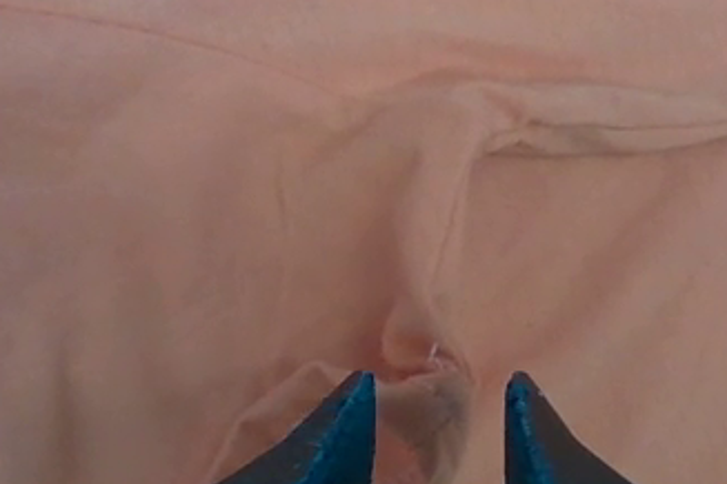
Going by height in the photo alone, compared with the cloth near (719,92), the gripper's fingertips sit lower.
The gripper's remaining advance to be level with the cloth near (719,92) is 9 cm.
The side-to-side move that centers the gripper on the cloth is 6 cm right.
